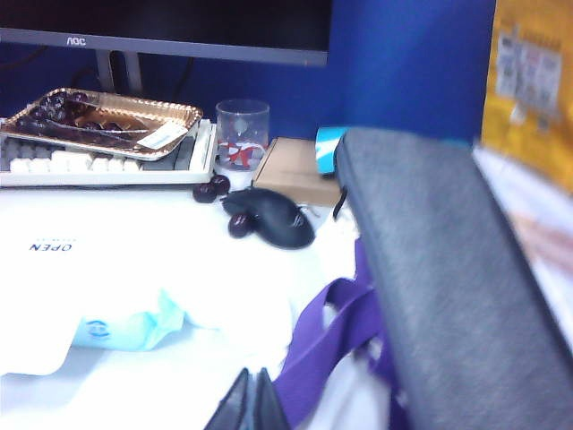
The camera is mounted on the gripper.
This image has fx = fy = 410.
Where is the purple cloth near (331,334) vertically in the frame compared to the mouse, up or down? Answer: down
Is the mouse broader than 9 cm? Yes or no? Answer: No.
Toward the mouse: must the grey bag near (430,270) shift left or right in the frame? Answer: left
Keeping the grey bag near (430,270) where it is, which way must the purple cloth near (331,334) be moved to reach it, right or left? Answer: right
Which way along the image's horizontal axis does the wet wipe need to go to meet the grey bag near (430,270)? Reply with left or right. Answer: right
Would getting the grey bag near (430,270) to the mouse involve moving it closer to the camera or farther from the camera? Answer: farther
Image-space vertical direction of the mouse relative to the wet wipe: up or down? Answer: up
